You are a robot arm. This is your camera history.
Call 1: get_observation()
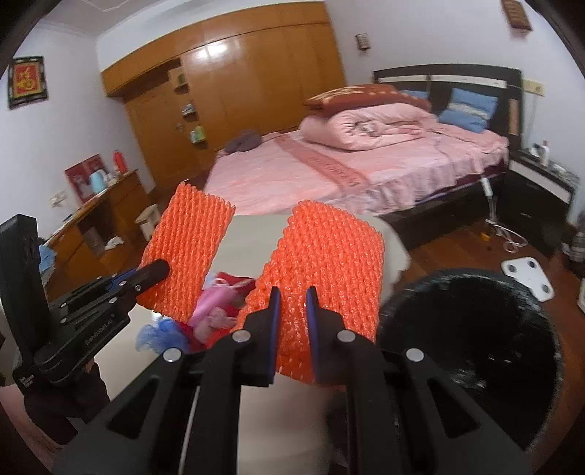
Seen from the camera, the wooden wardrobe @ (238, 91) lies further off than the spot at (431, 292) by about 2311mm.
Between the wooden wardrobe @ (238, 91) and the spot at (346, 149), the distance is 2445mm.
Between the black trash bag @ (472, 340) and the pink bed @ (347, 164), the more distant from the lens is the pink bed.
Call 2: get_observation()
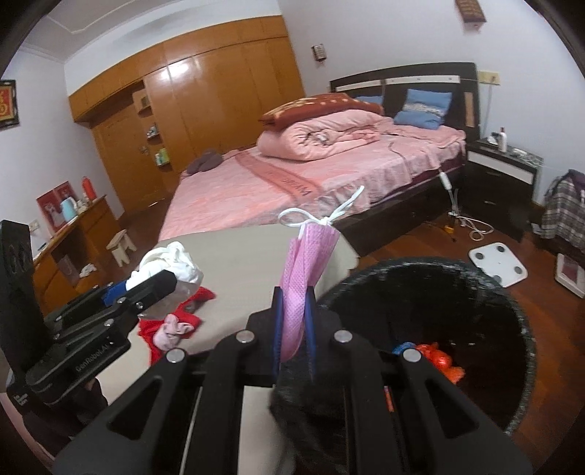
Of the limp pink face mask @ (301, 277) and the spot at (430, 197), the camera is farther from the spot at (430, 197).
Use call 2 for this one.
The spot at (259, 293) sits 383mm from the camera.
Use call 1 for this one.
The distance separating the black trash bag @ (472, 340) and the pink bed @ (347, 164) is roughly 853mm.
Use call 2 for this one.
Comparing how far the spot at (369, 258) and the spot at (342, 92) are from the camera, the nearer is the spot at (369, 258).
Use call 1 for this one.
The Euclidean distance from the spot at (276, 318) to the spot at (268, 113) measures 3351mm.
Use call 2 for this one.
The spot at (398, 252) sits 1075mm from the camera.
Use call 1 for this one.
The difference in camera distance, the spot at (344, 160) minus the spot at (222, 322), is 698mm.
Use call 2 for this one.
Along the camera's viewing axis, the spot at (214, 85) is 2501mm out.
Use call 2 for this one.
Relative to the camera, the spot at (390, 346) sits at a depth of 336mm.
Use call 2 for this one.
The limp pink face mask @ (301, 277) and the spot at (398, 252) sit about 1101mm from each other.
